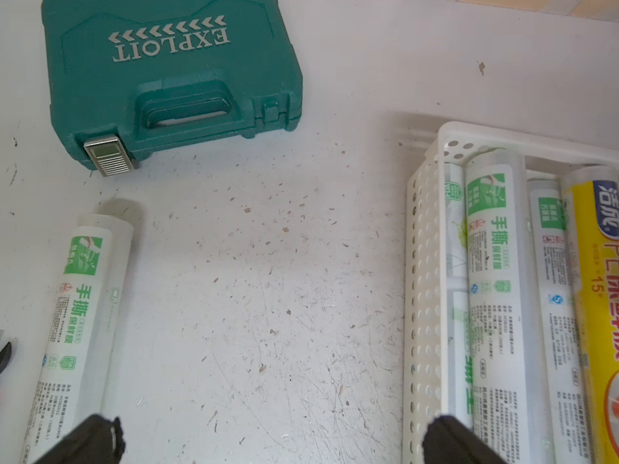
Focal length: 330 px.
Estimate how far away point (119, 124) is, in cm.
29.9
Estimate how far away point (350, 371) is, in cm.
31.0
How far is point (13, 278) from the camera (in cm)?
30.9
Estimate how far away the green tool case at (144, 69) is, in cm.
31.9
